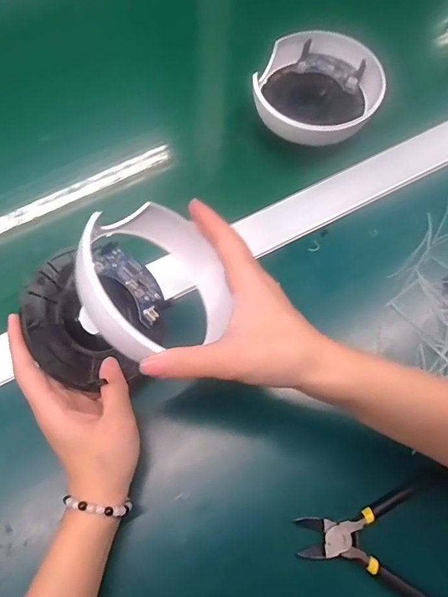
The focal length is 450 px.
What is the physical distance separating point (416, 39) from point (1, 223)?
1741mm

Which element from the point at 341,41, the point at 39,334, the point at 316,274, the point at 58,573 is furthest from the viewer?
the point at 341,41

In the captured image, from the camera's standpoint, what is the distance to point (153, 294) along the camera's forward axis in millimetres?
333

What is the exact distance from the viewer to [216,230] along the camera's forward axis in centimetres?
29.1

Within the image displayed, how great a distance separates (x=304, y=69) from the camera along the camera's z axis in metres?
0.476

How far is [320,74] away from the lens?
1.557 feet

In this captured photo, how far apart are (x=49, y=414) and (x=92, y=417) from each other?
1.09 inches

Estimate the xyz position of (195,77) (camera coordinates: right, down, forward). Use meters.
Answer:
(-0.062, -0.425, 0.926)

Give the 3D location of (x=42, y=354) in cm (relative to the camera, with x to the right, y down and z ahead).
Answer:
(-12.2, 3.8, 28.8)

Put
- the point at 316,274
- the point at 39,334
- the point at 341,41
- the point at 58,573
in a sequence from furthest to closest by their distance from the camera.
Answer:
the point at 341,41
the point at 316,274
the point at 39,334
the point at 58,573

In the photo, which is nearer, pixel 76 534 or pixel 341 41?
pixel 76 534

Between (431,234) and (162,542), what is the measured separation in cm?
34.7

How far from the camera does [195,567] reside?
303 millimetres

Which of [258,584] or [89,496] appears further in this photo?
[258,584]

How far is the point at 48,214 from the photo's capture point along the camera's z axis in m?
0.417

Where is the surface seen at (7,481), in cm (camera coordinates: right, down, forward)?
(-16.6, 14.0, 31.5)

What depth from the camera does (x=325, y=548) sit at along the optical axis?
12.24 inches

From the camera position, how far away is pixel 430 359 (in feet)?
1.262

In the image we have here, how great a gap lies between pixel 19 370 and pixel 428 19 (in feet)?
6.014

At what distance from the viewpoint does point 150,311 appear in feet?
1.062

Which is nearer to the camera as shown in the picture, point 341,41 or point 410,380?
point 410,380

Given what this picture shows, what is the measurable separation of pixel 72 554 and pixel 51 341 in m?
0.136

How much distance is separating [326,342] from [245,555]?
17.0 cm
